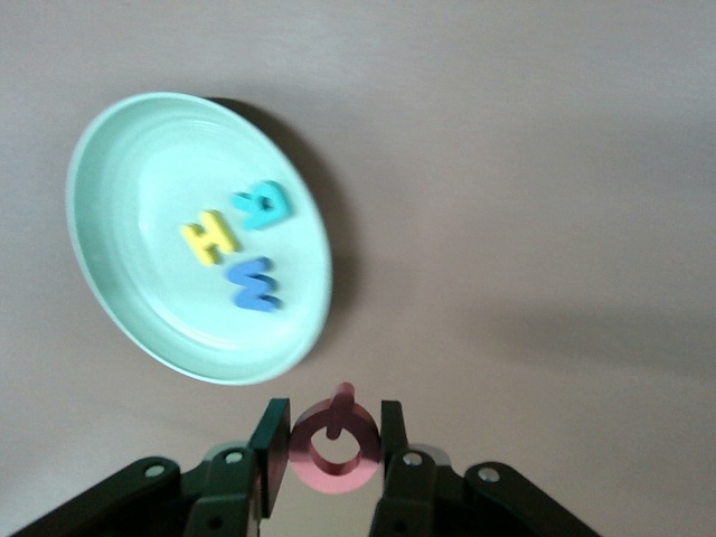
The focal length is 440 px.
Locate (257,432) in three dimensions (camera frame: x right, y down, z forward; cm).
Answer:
(-3.2, 4.9, 13.4)

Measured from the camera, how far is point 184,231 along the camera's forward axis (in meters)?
0.295

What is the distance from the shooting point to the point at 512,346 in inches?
10.50

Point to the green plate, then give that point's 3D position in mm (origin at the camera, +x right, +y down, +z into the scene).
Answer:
(133, 168), at (-158, -73, 299)

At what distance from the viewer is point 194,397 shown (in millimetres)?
373

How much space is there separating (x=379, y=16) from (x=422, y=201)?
0.100 m

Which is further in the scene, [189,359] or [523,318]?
[189,359]

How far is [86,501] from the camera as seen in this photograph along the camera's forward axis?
9.6 cm

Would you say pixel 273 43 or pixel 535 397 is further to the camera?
pixel 535 397

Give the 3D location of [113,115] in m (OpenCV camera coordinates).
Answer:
(-0.152, -0.097, 0.264)

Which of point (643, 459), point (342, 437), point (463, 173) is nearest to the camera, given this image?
point (463, 173)

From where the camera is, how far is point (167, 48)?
265mm

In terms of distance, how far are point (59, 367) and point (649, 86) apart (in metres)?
0.511

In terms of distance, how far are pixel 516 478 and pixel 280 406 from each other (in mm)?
80

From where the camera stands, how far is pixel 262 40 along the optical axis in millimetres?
246

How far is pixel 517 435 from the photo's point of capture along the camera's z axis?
289 mm

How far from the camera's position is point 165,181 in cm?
29.7

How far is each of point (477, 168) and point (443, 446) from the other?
7.75 inches
